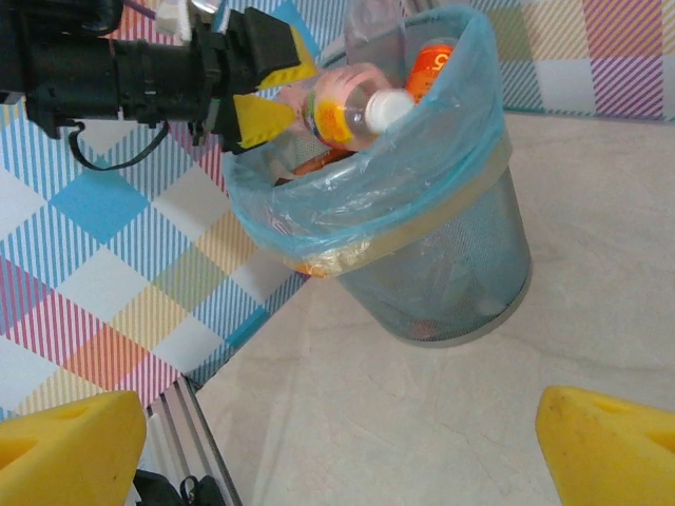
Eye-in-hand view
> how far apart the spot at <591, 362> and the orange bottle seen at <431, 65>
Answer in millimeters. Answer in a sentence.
It comes to 311 millimeters.
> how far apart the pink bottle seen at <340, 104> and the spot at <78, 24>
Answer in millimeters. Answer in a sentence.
It comes to 187 millimeters.
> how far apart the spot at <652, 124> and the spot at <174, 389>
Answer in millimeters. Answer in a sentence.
It comes to 809 millimeters.
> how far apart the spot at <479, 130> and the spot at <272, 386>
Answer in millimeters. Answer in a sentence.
It comes to 436 millimeters.
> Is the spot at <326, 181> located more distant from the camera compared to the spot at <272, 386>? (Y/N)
N
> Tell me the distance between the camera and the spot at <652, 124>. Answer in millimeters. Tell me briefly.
About 543 millimeters.
